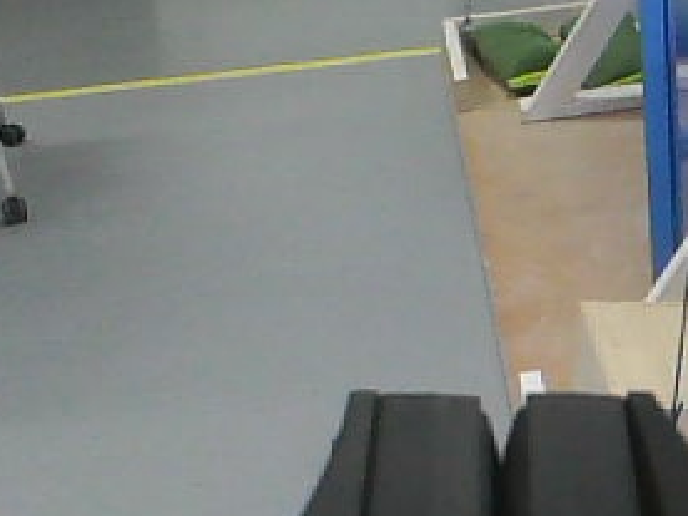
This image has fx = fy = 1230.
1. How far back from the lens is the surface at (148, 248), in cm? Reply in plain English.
Along the camera's viewing axis, the surface at (148, 248) is 254.6 cm out.
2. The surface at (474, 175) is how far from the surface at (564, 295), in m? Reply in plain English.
The segment joining the surface at (564, 295) and the surface at (474, 175) has a length of 0.569 m.
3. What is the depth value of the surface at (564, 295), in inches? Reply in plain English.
The camera is separated from the surface at (564, 295) by 81.1 in.
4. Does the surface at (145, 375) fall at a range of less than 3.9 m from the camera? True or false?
True
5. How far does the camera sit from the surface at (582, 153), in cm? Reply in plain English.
Along the camera's viewing axis, the surface at (582, 153) is 258.5 cm out.
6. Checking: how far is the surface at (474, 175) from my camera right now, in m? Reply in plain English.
Relative to the camera, the surface at (474, 175) sits at a depth of 2.568 m.
